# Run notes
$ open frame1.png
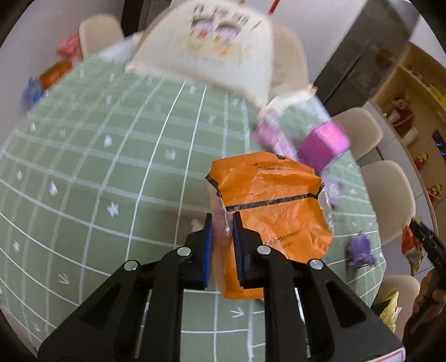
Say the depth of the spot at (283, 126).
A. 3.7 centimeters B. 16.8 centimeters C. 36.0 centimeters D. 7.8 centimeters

C. 36.0 centimeters

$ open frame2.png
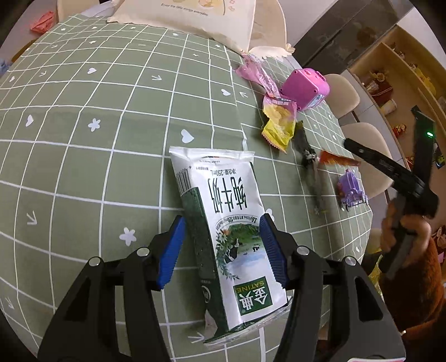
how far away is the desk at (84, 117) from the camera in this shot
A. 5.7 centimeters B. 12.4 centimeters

B. 12.4 centimeters

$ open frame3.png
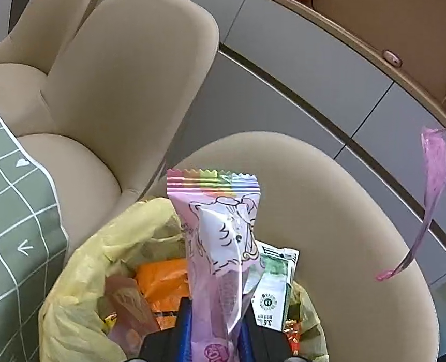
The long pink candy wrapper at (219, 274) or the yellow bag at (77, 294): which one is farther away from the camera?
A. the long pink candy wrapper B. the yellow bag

B. the yellow bag

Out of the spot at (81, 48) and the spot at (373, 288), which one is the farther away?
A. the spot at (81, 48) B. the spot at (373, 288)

A. the spot at (81, 48)

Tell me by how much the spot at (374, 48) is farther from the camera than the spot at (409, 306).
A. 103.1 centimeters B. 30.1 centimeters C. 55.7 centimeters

C. 55.7 centimeters

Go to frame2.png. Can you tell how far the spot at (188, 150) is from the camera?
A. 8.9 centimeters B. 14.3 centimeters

B. 14.3 centimeters

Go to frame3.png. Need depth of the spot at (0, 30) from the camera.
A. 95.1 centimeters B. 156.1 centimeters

B. 156.1 centimeters

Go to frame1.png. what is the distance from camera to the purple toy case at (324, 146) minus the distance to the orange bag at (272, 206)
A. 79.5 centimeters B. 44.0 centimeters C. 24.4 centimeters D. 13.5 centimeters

D. 13.5 centimeters

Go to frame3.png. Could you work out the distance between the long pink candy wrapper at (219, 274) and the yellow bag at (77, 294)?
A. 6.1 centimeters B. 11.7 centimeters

B. 11.7 centimeters

